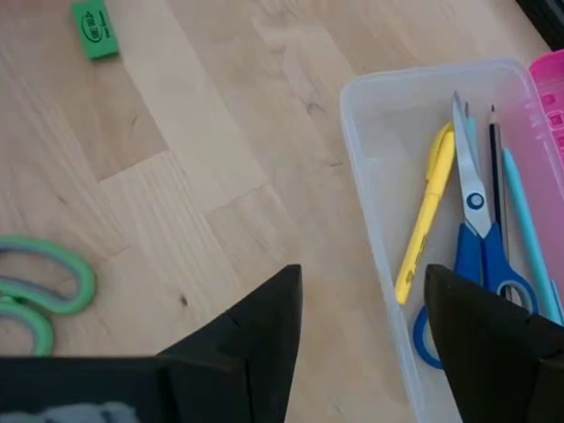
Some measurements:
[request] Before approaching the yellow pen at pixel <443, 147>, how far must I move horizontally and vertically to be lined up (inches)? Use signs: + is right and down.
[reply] +2.7, -0.3
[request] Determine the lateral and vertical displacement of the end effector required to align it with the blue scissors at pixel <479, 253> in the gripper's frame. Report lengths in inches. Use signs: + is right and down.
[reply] +3.4, +2.1
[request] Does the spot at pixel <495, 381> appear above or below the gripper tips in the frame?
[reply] below
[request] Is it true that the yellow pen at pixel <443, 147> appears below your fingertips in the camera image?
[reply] no
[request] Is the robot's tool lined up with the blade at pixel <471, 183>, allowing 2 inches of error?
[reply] no
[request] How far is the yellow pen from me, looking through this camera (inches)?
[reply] 10.2
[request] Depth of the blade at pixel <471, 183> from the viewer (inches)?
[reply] 9.9
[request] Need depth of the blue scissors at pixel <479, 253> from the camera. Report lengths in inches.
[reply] 9.5
